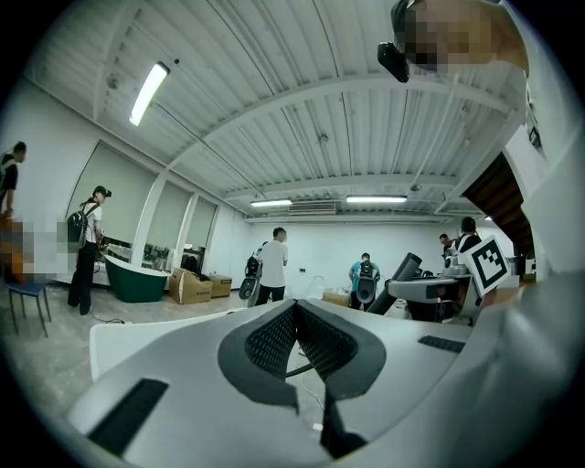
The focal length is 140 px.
> Nearer to camera: the point at (239,269), or the point at (258,157)?
Options: the point at (239,269) | the point at (258,157)
the point at (258,157)
> Which is farther away in this picture, the point at (378,168) or the point at (328,293)?
Options: the point at (378,168) | the point at (328,293)
the point at (328,293)
> I'd like the distance from the camera to the point at (368,164).
Options: 1.06 m | 0.56 m | 0.30 m | 1.99 m
1.99 m
> What's the camera depth reading for the point at (201,177)?
Options: 12.10 m | 2.84 m | 24.97 m | 5.86 m
2.84 m
> Please compute the straight-line distance between the point at (368,164) and the point at (378,168).
Options: 0.81 m | 0.32 m | 0.51 m | 0.20 m
0.20 m
> Check: the point at (395,218) nearer than 7 m to camera?
Options: Yes | No
Yes
> What's the length of the vector from the point at (395,218) to the point at (239,269)?
Options: 2.26 m | 4.75 m | 10.00 m | 21.05 m
4.75 m
